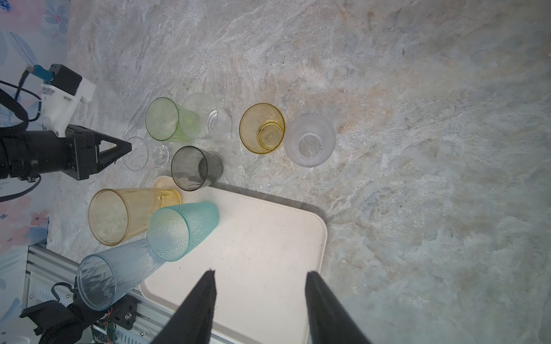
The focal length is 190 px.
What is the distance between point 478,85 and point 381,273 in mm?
317

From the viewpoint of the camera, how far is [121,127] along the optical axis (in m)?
0.48

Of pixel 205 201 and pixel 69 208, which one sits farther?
pixel 69 208

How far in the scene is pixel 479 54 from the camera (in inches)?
11.66

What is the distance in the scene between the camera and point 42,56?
53.1 cm

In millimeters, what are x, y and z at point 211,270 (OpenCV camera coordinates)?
(-111, 198, 414)

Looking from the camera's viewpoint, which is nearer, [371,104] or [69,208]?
[371,104]

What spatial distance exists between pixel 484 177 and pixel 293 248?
0.32 metres

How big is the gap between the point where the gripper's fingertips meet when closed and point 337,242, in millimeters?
297

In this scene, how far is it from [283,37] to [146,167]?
0.41 m

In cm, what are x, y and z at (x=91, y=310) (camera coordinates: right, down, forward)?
(-40.0, 30.3, 45.0)

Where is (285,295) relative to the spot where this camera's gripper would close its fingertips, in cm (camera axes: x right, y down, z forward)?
(4.2, 17.3, 27.8)

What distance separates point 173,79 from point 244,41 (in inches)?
7.17

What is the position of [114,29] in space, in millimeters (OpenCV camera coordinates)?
(-376, -336, 487)

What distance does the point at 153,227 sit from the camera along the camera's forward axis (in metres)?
0.31

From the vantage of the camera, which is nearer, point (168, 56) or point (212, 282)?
point (212, 282)

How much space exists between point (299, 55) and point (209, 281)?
39.1 centimetres

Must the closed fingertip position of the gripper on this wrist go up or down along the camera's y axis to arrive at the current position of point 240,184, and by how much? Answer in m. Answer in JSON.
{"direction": "up", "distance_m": 0.026}

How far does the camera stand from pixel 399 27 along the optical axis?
0.32 meters

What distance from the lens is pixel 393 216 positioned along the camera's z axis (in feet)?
1.07

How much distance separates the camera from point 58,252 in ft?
1.79

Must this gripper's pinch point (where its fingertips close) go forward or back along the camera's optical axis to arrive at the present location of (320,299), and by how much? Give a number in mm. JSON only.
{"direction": "back", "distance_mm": 21}

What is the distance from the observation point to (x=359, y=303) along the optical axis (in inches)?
13.45

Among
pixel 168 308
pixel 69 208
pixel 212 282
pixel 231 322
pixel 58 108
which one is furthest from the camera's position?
pixel 69 208

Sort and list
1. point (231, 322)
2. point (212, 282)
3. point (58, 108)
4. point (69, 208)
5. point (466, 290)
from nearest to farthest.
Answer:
1. point (212, 282)
2. point (58, 108)
3. point (466, 290)
4. point (231, 322)
5. point (69, 208)

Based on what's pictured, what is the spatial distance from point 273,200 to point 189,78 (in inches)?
12.28

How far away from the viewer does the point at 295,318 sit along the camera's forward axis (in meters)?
0.37
